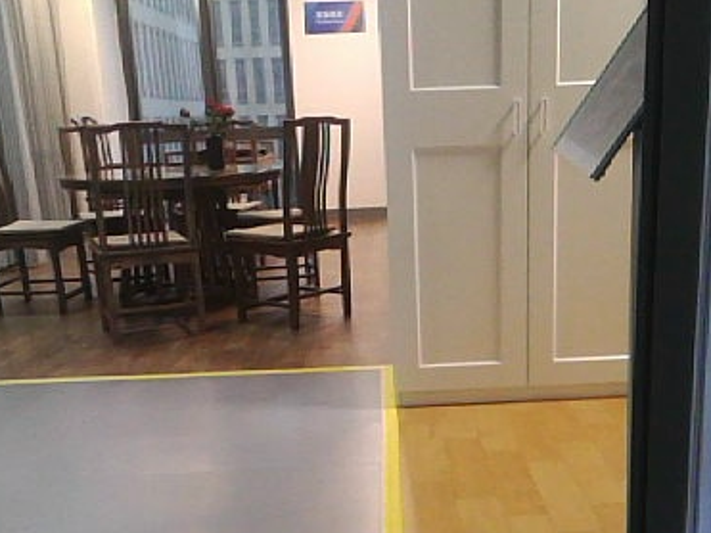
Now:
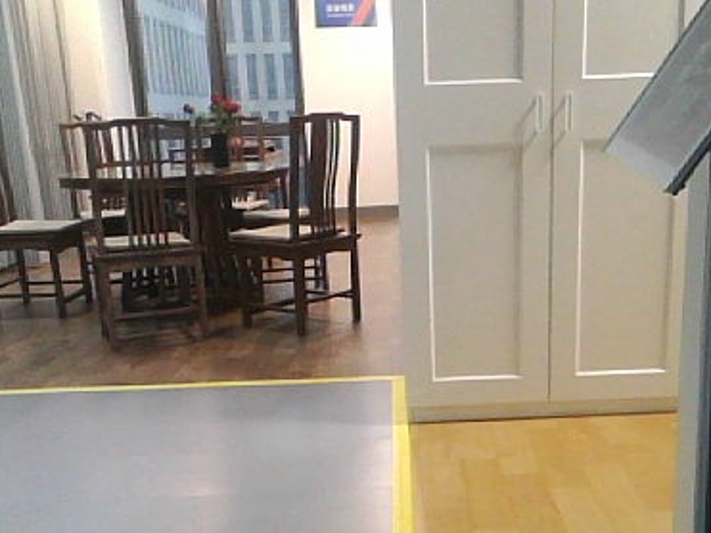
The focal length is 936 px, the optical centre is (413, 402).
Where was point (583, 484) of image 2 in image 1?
[557, 458]
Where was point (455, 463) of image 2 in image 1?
[439, 441]
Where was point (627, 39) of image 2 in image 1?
[597, 48]
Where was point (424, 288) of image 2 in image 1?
[410, 280]
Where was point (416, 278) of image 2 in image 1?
[403, 271]
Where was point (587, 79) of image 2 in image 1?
[561, 86]
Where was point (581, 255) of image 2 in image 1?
[556, 249]
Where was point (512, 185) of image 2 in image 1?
[492, 183]
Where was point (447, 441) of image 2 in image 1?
[433, 423]
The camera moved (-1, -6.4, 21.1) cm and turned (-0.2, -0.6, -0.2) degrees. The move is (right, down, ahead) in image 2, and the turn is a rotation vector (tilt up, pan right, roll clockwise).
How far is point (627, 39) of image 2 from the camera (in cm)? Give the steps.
In image 1: (597, 48)
Lens distortion: small
With the camera's turn undone = (597, 48) rotated by (0.2, 0.6, 0.2) degrees = (609, 44)
Disparity in x = 609 − 627 = -18 px
Pixels from centre = 609 − 413 = 196 px
Depth = (focal length × move right − pixels from centre × move ahead) / disparity = (936 × (-1) − 196 × 21.1) / (-18) = (-936 − 4135.6) / (-18) = -5071.6 / (-18) = 281.8 cm
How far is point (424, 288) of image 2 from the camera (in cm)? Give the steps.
In image 1: (410, 280)
Lens distortion: small
With the camera's turn undone = (410, 280) rotated by (0.2, 0.6, 0.2) degrees = (420, 277)
Disparity in y = 277 − 288 = -11 px
Pixels from centre = 277 − 402 = -125 px
Depth = (focal length × move down − pixels from centre × move ahead) / disparity = (936 × (-6.4) − (-125) × 21.1) / (-11) = (-5990.4 − (-2637.5)) / (-11) = -3352.9 / (-11) = 304.8 cm
